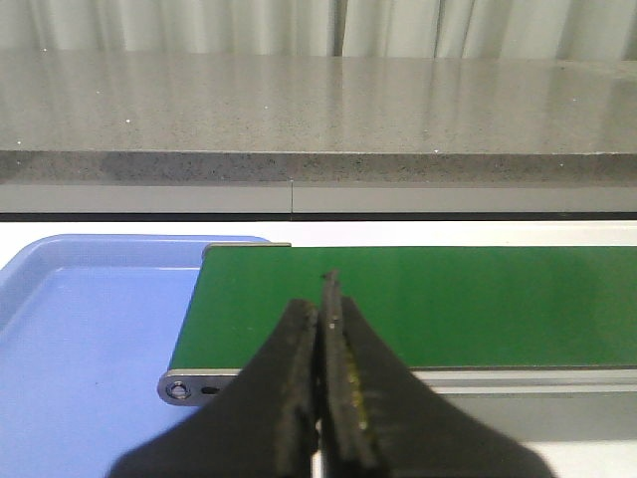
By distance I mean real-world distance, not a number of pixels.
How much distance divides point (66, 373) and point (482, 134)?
21.12 inches

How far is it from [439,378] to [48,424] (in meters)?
0.28

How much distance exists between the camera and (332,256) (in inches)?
17.21

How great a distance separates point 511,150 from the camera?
589 millimetres

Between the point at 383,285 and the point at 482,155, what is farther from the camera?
the point at 482,155

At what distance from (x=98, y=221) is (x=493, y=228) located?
0.49 m

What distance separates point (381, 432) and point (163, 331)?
0.41m

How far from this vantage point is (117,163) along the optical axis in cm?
57.9

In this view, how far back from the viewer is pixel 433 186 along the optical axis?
0.60 meters

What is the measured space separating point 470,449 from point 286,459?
23 mm

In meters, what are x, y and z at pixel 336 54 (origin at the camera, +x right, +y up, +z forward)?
(0.039, 0.363, 1.092)

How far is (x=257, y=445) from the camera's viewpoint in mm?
62

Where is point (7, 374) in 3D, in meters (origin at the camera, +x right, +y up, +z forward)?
(-0.248, -0.126, 0.391)

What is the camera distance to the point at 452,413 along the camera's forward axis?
6.9cm

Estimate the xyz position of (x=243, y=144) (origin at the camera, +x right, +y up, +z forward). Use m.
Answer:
(-0.093, 0.088, 0.599)

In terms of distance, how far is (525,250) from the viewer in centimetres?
44.8

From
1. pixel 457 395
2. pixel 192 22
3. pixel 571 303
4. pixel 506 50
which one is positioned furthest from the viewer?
pixel 506 50

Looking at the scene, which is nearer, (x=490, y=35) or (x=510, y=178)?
(x=510, y=178)

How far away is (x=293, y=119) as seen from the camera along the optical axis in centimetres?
69.6

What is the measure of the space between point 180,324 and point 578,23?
1114 mm

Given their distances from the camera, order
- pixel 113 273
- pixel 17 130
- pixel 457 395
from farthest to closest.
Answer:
pixel 17 130 → pixel 113 273 → pixel 457 395

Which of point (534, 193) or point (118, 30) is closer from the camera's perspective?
point (534, 193)

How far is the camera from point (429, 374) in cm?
32.1
